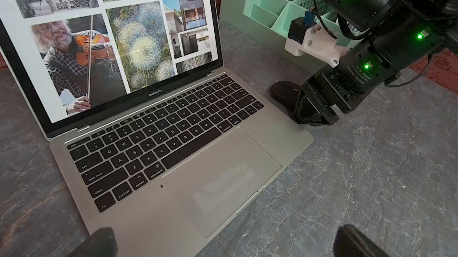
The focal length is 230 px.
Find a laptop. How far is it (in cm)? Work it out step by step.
Position in the image: (171, 142)
Edges: (37, 122), (219, 34)
Apparent size = sqrt((219 - 37)^2 + (122 - 34)^2) = 202 px
True size ≈ 30.3 cm
Depth = focal length * true size / apparent size = 230 * 30.3 / 202 = 34.5 cm
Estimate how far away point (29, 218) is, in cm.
23.5
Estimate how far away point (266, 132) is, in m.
0.358
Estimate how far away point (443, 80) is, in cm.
58.5
